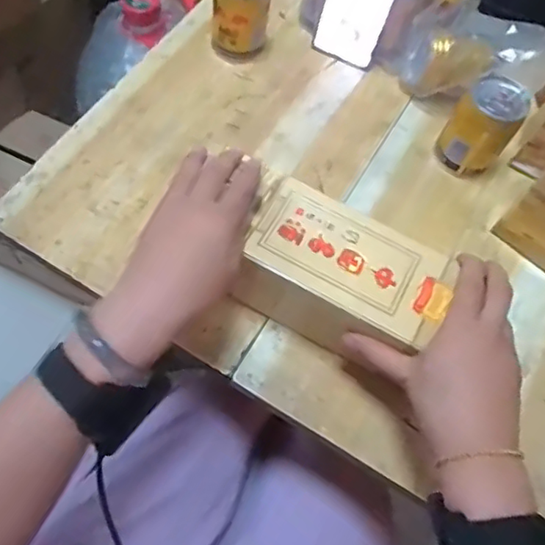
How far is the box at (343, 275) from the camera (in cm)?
51.0
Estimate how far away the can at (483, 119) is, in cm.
60.0
